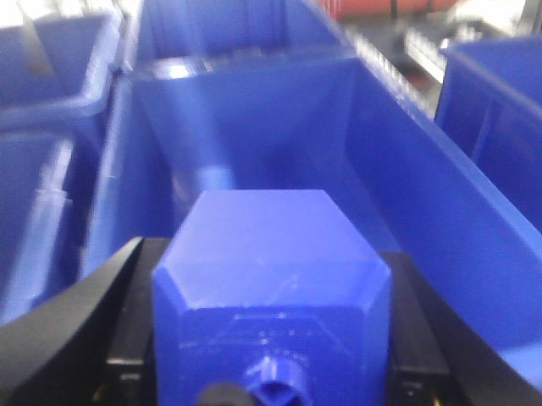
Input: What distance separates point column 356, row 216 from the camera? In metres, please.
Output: 0.585
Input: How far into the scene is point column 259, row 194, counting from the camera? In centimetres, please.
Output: 11.1
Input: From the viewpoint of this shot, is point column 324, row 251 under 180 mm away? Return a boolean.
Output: true
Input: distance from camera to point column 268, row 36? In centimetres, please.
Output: 104.4
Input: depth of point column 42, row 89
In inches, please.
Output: 29.7
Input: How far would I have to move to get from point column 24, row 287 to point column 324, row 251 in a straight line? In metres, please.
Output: 0.298
